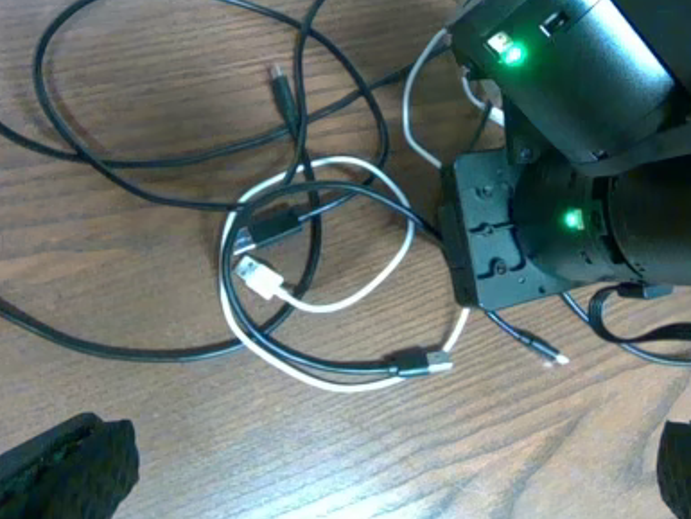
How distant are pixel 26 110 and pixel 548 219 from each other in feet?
0.909

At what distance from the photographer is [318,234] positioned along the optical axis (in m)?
0.334

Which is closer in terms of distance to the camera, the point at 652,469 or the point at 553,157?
the point at 553,157

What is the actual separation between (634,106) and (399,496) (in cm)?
24.4

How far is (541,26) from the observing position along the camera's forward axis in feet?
0.410

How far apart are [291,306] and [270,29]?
0.173 m

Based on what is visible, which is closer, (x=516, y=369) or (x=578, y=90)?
(x=578, y=90)

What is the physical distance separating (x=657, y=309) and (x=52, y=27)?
40.1cm

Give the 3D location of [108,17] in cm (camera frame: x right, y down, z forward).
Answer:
(-13.5, -14.0, 34.5)

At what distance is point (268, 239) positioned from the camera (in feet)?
1.063

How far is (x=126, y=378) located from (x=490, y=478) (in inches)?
7.82

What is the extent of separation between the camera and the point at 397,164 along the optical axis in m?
0.355

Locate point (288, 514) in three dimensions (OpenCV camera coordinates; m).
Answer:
(-0.028, 0.127, 0.297)

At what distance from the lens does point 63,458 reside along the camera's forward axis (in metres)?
0.080

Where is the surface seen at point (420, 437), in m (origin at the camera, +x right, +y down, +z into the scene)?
(0.042, 0.097, 0.318)

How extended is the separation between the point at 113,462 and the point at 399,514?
24.7 cm

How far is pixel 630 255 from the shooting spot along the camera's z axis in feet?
0.581

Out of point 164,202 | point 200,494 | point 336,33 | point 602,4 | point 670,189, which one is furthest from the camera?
point 336,33

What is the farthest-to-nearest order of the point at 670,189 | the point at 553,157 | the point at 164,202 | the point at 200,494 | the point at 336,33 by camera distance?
the point at 336,33
the point at 164,202
the point at 200,494
the point at 553,157
the point at 670,189

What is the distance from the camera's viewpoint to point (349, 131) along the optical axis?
1.163 feet

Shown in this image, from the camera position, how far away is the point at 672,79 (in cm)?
12.3

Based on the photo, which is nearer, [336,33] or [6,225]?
[6,225]

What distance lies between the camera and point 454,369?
33.0 centimetres
